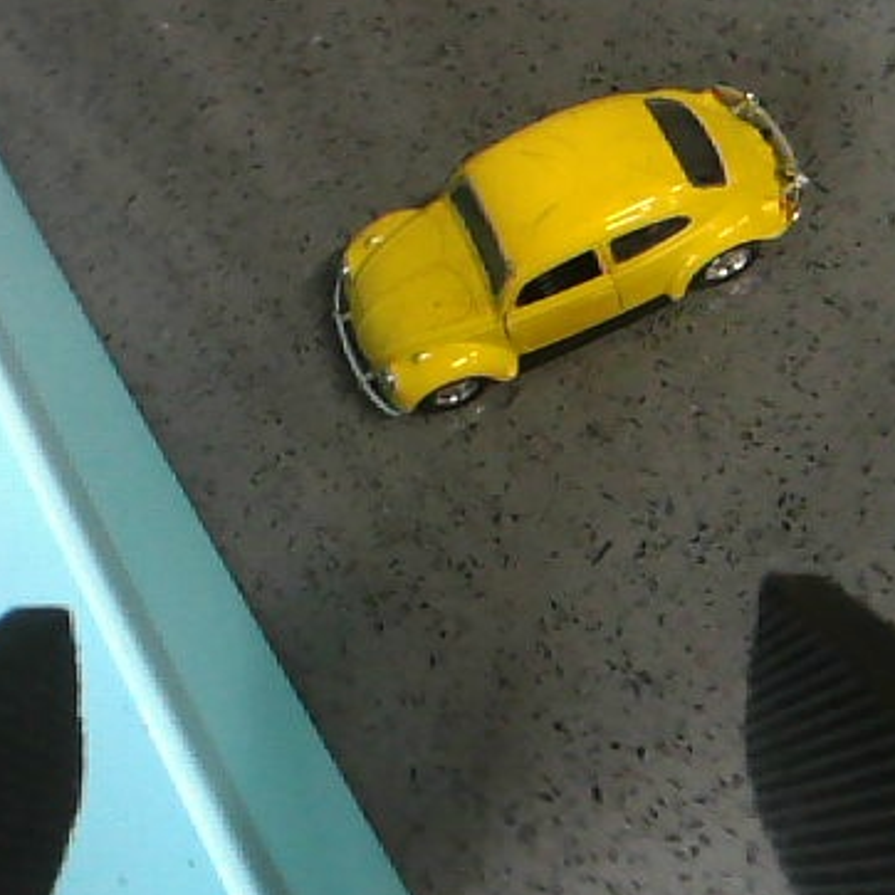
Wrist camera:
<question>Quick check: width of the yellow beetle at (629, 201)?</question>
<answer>48 mm</answer>
